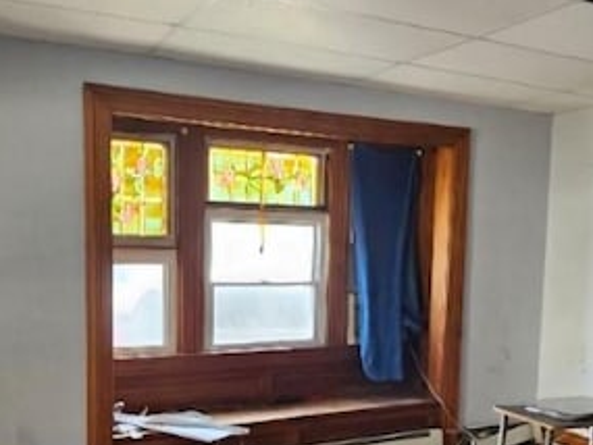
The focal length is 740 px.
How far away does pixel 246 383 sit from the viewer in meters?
4.91

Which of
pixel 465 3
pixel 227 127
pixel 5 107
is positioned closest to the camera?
pixel 465 3

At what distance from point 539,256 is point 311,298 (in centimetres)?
167

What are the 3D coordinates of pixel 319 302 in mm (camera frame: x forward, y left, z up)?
(5205, -166, -579)

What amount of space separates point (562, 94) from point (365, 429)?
2.45 m

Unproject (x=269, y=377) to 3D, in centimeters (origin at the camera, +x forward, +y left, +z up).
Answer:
(498, 18, -107)

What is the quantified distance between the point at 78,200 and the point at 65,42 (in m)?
0.75

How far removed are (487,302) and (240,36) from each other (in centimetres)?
259

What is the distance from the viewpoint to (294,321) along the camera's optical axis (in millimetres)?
5153

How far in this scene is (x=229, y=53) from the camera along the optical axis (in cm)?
386

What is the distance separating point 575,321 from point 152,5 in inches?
136

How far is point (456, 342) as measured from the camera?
4.93m

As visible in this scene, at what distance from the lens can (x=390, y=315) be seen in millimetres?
5125

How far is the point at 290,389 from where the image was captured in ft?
16.5

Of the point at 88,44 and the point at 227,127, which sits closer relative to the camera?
the point at 88,44

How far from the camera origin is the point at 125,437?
3.95 m

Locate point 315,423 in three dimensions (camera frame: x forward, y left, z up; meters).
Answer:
(4.53, -0.12, -1.27)

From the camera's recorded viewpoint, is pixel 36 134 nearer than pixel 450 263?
Yes

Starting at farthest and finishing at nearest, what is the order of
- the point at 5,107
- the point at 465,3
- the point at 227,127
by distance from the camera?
the point at 227,127 > the point at 5,107 > the point at 465,3

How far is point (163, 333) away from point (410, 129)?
2.05 m

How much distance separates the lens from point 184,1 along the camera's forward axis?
3.08 metres

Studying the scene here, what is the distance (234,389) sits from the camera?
4.87 m

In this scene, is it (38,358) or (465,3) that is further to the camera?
(38,358)
